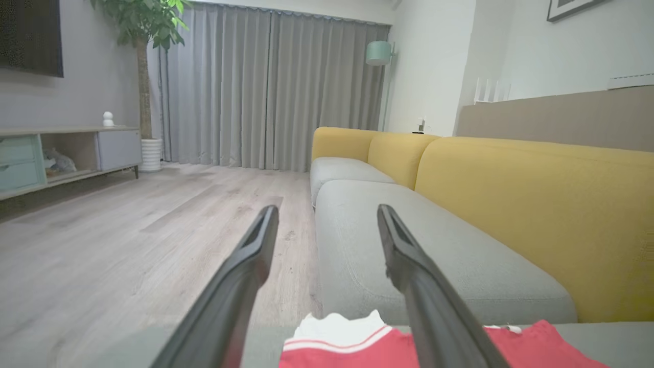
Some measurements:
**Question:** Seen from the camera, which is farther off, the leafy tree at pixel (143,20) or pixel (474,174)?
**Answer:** The leafy tree at pixel (143,20) sits farther back.

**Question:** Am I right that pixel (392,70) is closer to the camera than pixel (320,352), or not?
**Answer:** no

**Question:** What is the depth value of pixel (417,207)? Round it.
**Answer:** The depth is 3ft.

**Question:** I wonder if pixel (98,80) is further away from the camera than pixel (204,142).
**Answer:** no

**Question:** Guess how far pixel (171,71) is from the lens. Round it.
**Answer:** The depth is 10ft.

